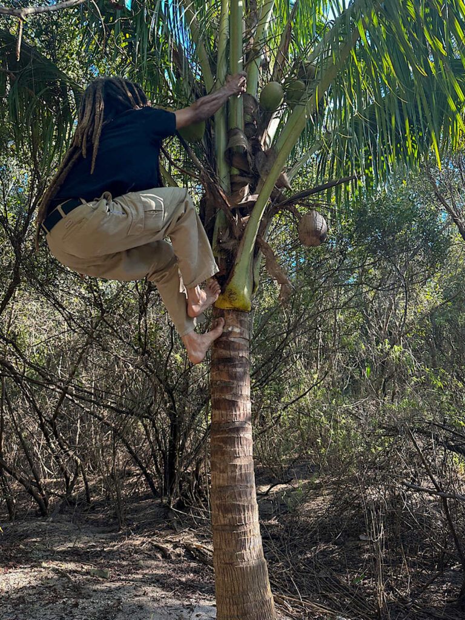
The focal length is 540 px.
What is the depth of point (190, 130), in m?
3.734
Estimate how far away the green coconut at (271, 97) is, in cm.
392.2
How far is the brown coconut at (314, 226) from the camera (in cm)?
394.7
